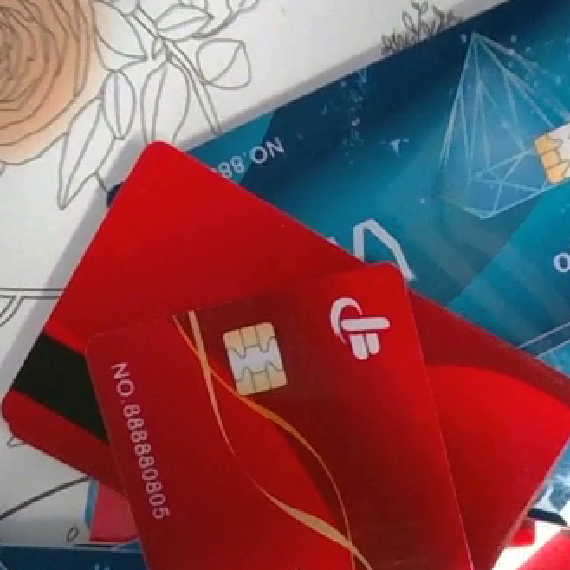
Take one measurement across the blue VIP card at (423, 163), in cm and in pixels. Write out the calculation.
Real size ≈ 5.1 cm
Edges: (378, 63), (504, 339)
Apparent size = √((504 − 378)² + (339 − 63)²) = 303 px
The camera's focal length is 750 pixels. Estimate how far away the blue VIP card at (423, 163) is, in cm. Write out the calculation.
Distance from the camera = focal length × real size / apparent size = 750 × 5.1 / 303 = 12.6 cm
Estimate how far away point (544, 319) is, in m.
0.131
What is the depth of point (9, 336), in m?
0.131
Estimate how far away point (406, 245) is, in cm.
12.8
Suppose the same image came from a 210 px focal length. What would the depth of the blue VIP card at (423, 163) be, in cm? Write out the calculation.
Distance from the camera = focal length × real size / apparent size = 210 × 5.1 / 303 = 3.5 cm
